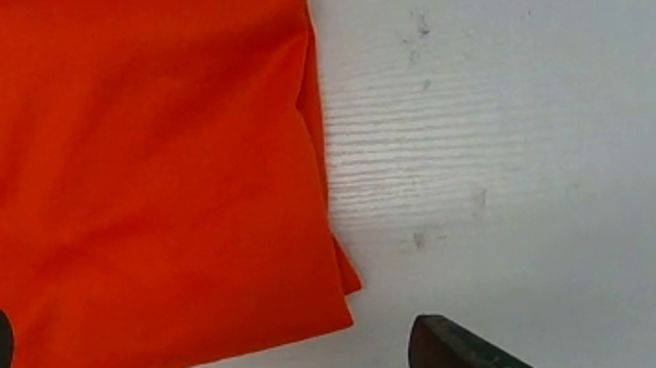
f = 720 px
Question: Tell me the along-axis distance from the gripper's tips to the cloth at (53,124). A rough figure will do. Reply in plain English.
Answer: 14cm forward.

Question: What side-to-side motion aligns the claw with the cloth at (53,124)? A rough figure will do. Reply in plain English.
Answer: Close to 7cm to the left.

